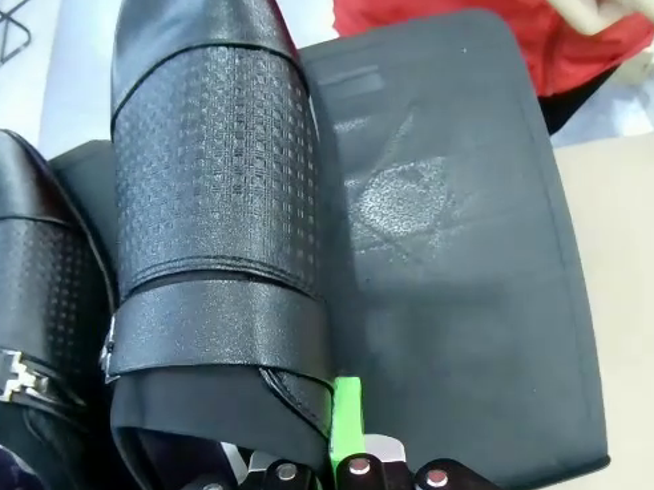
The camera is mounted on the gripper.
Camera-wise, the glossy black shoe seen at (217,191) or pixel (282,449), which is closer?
pixel (282,449)
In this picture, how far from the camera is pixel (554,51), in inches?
15.5 in
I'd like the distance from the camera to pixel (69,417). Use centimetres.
18.5 cm
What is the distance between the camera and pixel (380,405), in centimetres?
23.0 cm
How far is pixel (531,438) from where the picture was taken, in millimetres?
216 mm
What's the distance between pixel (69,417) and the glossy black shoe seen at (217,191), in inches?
5.4 in
